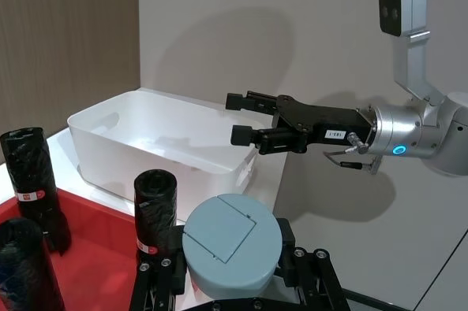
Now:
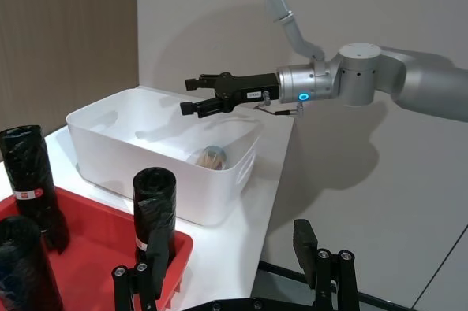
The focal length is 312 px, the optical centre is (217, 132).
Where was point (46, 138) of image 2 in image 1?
[48, 140]
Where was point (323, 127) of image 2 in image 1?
hidden
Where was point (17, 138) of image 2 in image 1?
[20, 141]
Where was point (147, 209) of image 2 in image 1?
[148, 210]
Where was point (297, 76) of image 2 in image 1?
moved
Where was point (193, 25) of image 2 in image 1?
[194, 27]
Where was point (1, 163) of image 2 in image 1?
[3, 165]
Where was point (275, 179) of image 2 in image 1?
[276, 181]
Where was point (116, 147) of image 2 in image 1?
[117, 149]
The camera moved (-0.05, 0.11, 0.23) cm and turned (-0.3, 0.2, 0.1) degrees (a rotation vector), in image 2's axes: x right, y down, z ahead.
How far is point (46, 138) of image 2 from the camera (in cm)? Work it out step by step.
Same point in image 1: (48, 140)
Lens distortion: small
With the camera's turn undone = (48, 140) rotated by (0.3, -0.2, -0.1) degrees = (47, 139)
Shift in x = 47 - 46 = 1 px, too small to triangulate
Depth ~ 65.4 cm
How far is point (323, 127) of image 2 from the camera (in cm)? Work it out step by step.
Same point in image 1: hidden, so can't triangulate
Depth ~ 88.0 cm
